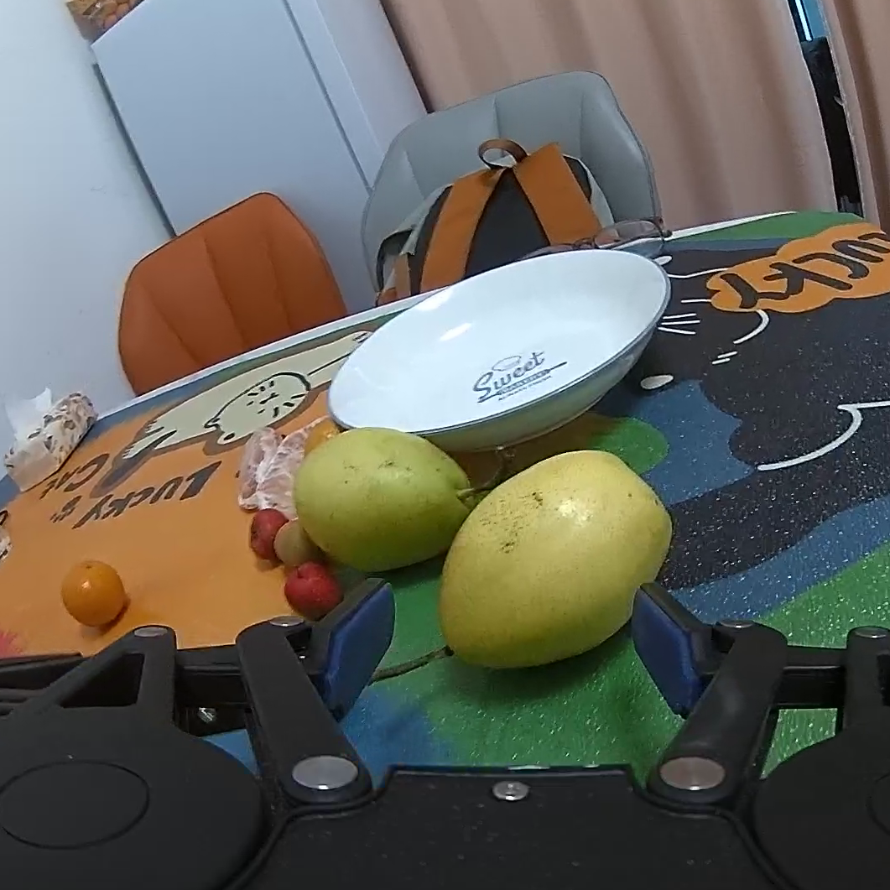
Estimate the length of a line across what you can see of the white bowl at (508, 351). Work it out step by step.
Physical size ≈ 18.8 cm
Edges: (334, 418), (667, 297)
Size in pixels = √((667 - 334)² + (418 - 297)²) = 354 px
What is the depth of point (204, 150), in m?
1.094
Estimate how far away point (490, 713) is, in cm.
19.4
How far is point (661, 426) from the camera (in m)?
0.290
